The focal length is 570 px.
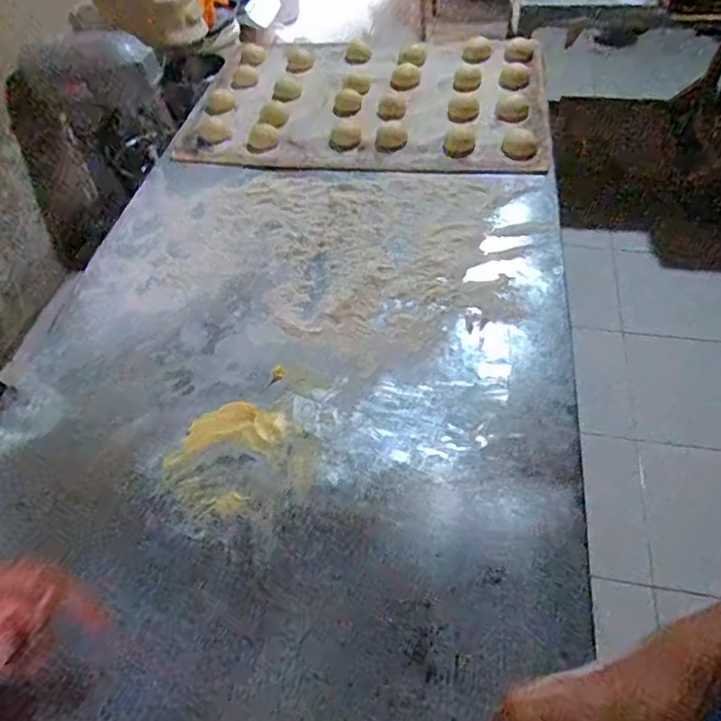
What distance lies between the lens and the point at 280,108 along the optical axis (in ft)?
3.337

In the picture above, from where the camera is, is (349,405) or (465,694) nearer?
(465,694)

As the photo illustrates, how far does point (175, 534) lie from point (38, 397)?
0.830ft

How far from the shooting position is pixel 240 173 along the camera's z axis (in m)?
0.918

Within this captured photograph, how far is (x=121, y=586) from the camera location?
0.492 metres

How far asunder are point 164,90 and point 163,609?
83.93 inches

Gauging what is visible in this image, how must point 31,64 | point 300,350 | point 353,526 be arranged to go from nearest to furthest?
point 353,526
point 300,350
point 31,64

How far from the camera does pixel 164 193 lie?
34.50 inches

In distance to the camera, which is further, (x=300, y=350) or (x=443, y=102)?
(x=443, y=102)

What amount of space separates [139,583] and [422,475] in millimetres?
273

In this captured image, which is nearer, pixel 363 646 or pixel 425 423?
pixel 363 646

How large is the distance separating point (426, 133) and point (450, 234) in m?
0.259

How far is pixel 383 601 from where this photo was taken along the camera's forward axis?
1.580 feet

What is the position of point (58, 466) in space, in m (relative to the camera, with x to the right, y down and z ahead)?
(-0.304, 0.107, 0.572)

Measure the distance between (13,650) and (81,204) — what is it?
6.657ft

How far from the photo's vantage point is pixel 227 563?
0.507 metres

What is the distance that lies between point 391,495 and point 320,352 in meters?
0.196

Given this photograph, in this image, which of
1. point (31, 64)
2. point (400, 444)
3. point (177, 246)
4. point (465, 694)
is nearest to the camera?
point (465, 694)

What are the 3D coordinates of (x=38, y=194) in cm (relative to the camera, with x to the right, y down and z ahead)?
(-116.3, -59.7, 204.9)

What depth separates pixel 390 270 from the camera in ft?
2.404

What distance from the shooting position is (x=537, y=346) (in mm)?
644

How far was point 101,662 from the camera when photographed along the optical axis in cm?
45.1

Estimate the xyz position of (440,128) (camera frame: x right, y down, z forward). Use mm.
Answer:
(132, -381, 935)
